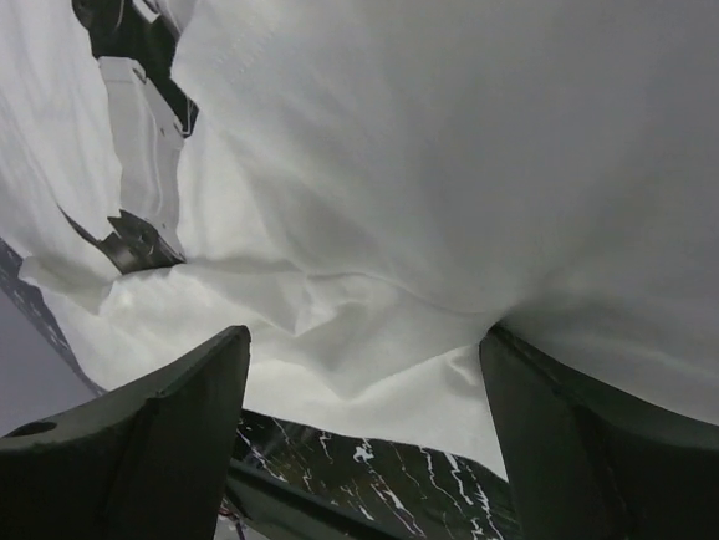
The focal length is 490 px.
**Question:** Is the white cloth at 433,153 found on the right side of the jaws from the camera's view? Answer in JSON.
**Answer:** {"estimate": true}

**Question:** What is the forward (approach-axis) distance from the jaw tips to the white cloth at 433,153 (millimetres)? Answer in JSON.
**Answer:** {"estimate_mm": 20}

